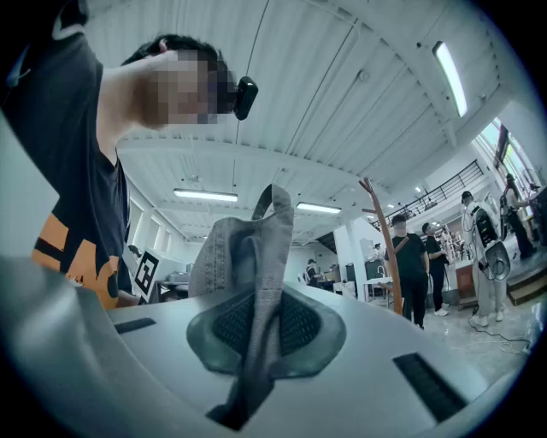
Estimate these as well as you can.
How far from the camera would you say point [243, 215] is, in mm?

3378

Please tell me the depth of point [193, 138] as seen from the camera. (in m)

1.435

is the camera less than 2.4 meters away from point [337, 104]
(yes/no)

Yes.

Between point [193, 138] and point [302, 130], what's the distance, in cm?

147.3

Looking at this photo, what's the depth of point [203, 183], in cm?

233.8

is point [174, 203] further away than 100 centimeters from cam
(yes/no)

Yes.

